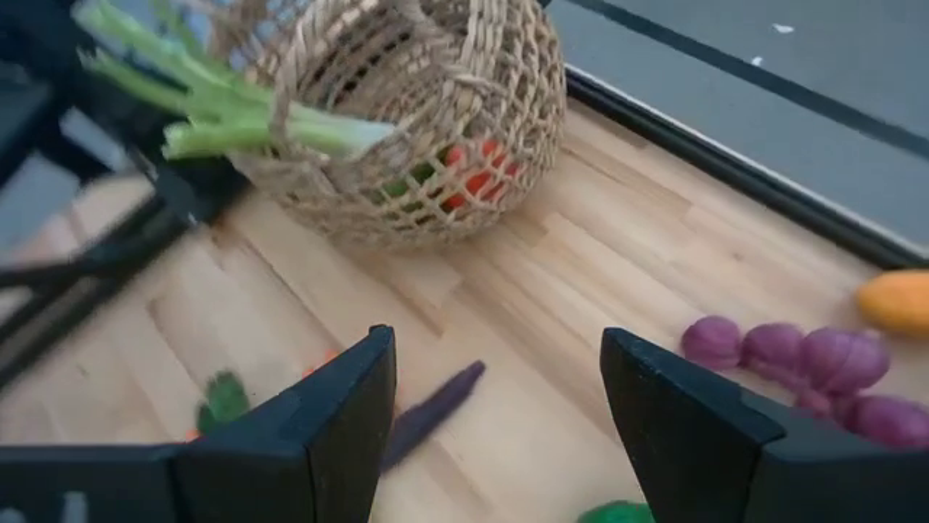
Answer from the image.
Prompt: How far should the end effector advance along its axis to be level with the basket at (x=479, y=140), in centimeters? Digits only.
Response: 26.2

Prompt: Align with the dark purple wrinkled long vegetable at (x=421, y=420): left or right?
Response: left

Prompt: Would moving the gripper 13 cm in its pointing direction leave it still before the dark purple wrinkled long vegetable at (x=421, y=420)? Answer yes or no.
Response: yes

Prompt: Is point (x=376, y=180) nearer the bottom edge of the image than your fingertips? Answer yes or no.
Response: no

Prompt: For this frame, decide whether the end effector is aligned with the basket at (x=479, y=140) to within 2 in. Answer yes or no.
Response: yes

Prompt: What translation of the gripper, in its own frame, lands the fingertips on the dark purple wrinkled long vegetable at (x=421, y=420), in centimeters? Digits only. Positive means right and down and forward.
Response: -4.6, 21.9, 24.5

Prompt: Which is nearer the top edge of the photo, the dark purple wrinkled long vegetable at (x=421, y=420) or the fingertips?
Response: the fingertips

